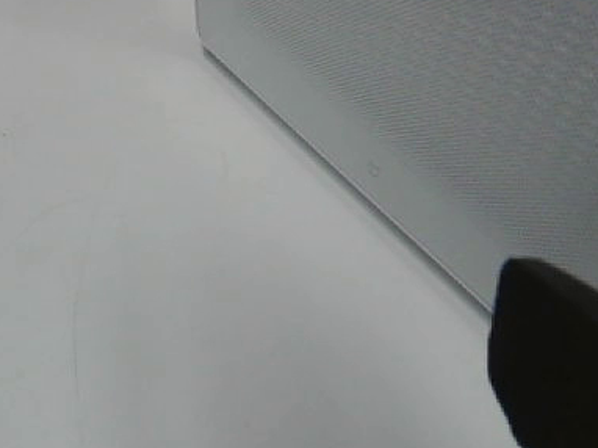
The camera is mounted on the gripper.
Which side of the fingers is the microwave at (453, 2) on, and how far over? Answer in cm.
11.2 centimeters to the right
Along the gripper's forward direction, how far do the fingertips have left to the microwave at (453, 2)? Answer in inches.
~8.7 inches
